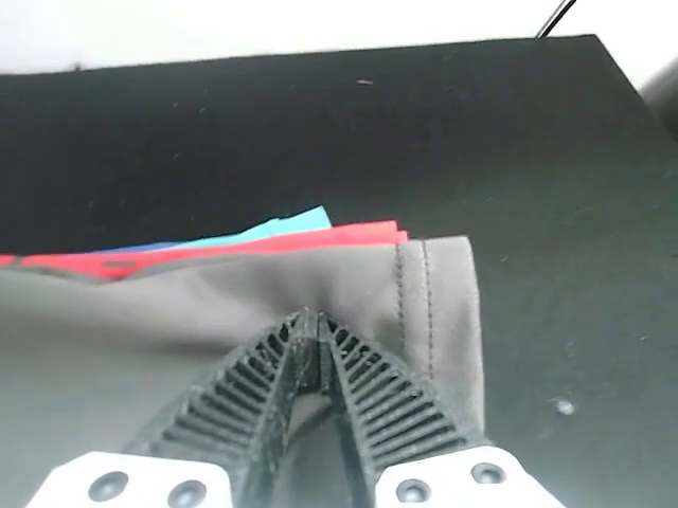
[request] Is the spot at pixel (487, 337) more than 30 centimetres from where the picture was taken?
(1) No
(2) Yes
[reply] 1
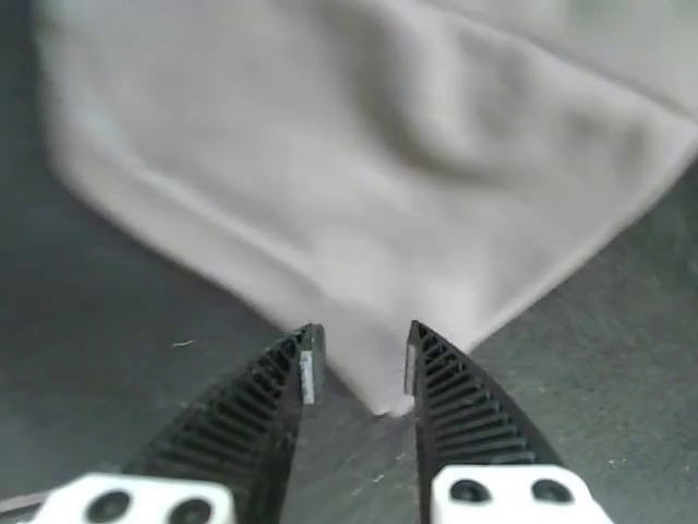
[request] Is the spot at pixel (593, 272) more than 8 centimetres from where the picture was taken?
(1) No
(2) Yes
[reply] 2
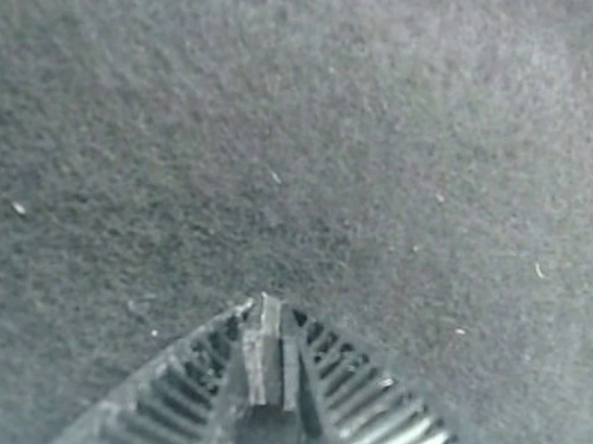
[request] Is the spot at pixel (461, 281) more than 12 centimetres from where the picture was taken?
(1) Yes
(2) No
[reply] 1
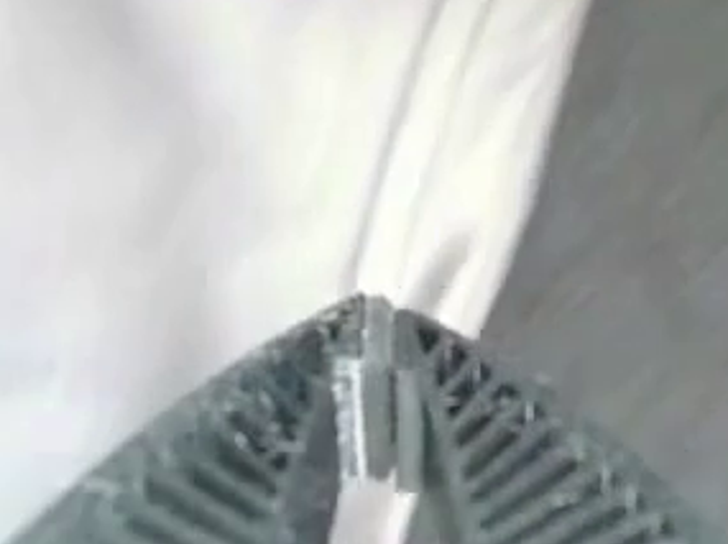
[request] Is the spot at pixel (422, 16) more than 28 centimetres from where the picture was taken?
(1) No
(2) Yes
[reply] 1
